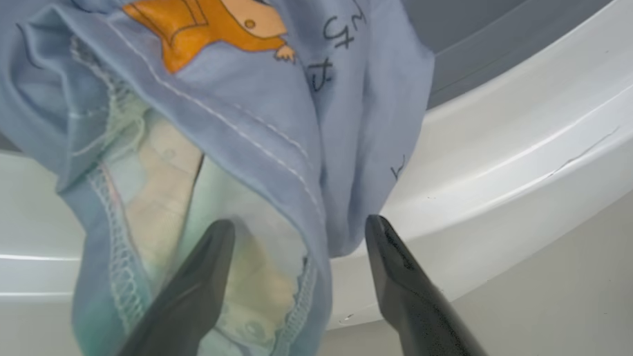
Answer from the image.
Would the white washing machine at (524,155) be more than 10 centimeters from the camera in this shot? Answer in JSON.
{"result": true}
Can you estimate how far pixel (328,26) is from the white washing machine at (524,155)? Use cm. Answer in JSON.
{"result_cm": 12.6}
Pixel (328,26) is how far from the camera? Use cm. Answer in JSON.
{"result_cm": 8.5}
Work out whether pixel (380,25) or pixel (551,64) is the more distant one. Answer in JSON.
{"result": "pixel (551,64)"}
How much further from the camera does pixel (21,280) appear to be than pixel (488,49)? Use cm. Answer in JSON.
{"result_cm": 2.5}
Is the camera more than 5 centimeters away from pixel (381,139)? Answer in JSON.
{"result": true}
